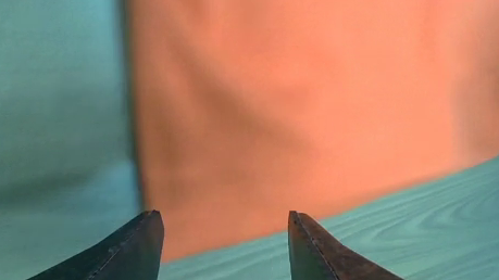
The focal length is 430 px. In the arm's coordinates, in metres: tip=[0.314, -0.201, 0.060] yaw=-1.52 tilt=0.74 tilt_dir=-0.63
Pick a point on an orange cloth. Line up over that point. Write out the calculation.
Orange cloth: at (331, 58)
Where the gripper would land: (174, 179)
Gap right in the picture ≈ 0.077 m
Gap up in the picture ≈ 0.049 m
Picture right, in the arm's axes = (cos(yaw), sin(yaw)) = (cos(-1.52), sin(-1.52)) = (0.051, -0.999)
Picture up, in the arm's axes = (-sin(yaw), cos(yaw)) = (0.999, 0.051)
Move = gap right × picture right + gap up × picture up = 0.077 × (0.051, -0.999) + 0.049 × (0.999, 0.051) = (0.053, -0.074) m
New position = tip + move = (0.314, -0.201) + (0.053, -0.074) = (0.367, -0.275) m
Length of the move = √(0.053² + (-0.074)²) = 0.091 m
Lined up to begin with (within 0.02 m)? 0.091 ≥ 0.02, so no
